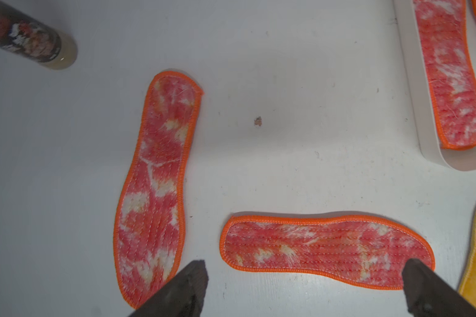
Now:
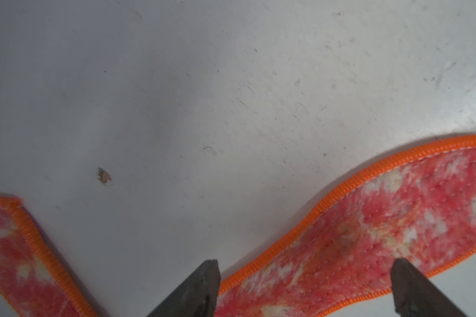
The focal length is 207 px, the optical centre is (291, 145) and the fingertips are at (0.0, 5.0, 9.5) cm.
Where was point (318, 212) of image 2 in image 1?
[344, 219]
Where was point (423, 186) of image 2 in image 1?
[391, 242]
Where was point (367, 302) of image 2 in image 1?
[332, 280]
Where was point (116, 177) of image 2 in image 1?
[263, 127]
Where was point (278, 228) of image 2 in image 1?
[319, 213]
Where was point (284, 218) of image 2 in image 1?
[324, 210]
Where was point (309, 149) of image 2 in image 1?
[357, 190]
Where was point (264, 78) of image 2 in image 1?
[361, 148]
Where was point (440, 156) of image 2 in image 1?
[405, 234]
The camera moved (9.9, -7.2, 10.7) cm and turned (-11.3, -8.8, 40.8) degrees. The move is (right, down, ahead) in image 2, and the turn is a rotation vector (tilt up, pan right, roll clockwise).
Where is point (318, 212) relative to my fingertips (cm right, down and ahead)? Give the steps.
Same point in image 1: (344, 219)
Lens distortion: small
With the camera's turn undone = (344, 219) rotated by (11.3, 8.8, -40.8) degrees = (399, 117)
Shift in y = 117 - 212 = -95 px
Pixels from centre = 117 - 145 = -28 px
Depth = (focal length · move down - pixels from centre · move ahead) / shift = (207 · (-7.2) - (-28) · 10.7) / (-95) = (-1490.4 - (-299.6)) / (-95) = -1190.8 / (-95) = 12.5 cm
Right of the camera ≈ 1.6 cm
Down from the camera ≈ 3.8 cm
From the fingertips = (right, down, depth) - fingertips = (1.6, 3.8, 12.5) - (0.0, 5.0, 9.5) = (1.6, -1.2, 3.0) cm
Between the fingers? no
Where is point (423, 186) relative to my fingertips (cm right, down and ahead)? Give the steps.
Same point in image 1: (391, 242)
Lens distortion: small
With the camera's turn undone = (391, 242) rotated by (11.3, 8.8, -40.8) degrees = (456, 103)
Shift in y = 103 - 186 = -83 px
Pixels from centre = 103 - 145 = -42 px
Depth = (focal length · move down - pixels from centre · move ahead) / shift = (207 · (-7.2) - (-42) · 10.7) / (-83) = (-1490.4 - (-449.4)) / (-83) = -1041 / (-83) = 12.5 cm
Right of the camera ≈ 7.9 cm
Down from the camera ≈ 2.3 cm
From the fingertips = (right, down, depth) - fingertips = (7.9, 2.3, 12.5) - (0.0, 5.0, 9.5) = (7.9, -2.7, 3.0) cm
Between the fingers? no
